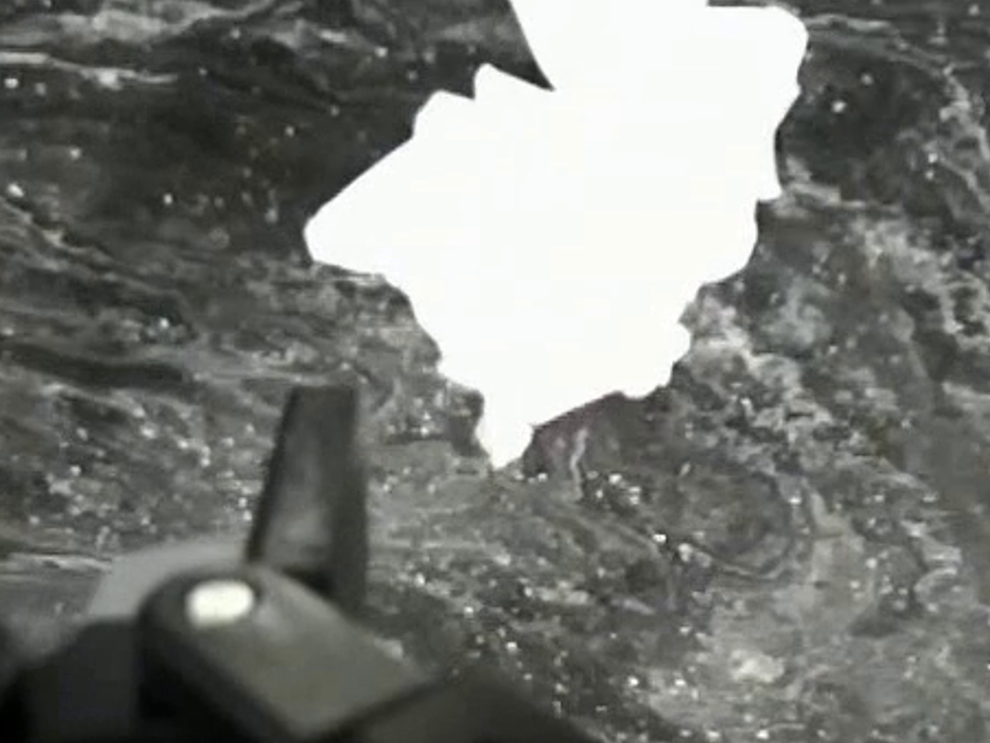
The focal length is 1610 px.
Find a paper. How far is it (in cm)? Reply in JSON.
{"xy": [553, 215], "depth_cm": 27.9}
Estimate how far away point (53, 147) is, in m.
0.279
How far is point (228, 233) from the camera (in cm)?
28.6
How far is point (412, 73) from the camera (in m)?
0.267
